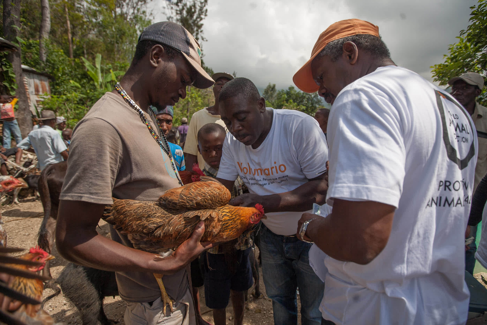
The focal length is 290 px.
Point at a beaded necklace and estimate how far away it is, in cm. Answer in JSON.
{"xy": [149, 127], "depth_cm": 82.0}
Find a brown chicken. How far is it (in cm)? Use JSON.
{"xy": [182, 218], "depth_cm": 84.9}
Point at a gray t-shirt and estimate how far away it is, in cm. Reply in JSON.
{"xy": [121, 176], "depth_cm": 74.8}
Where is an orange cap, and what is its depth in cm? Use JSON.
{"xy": [322, 42], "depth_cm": 80.4}
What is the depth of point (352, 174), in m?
0.525
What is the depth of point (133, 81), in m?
0.843
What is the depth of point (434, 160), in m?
0.567
